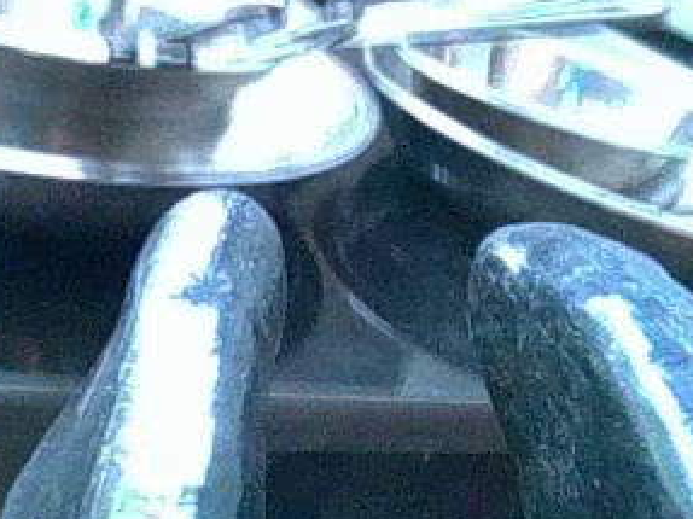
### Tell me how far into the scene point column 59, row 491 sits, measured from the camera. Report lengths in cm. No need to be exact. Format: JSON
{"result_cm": 6}

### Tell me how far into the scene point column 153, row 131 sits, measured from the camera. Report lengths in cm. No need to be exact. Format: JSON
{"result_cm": 21}

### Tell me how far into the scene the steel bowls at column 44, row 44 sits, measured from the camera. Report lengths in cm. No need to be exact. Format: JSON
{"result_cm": 19}

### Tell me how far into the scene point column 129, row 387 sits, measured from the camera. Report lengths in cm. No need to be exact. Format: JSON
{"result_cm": 6}

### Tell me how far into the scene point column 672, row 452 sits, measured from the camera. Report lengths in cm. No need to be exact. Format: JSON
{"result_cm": 7}

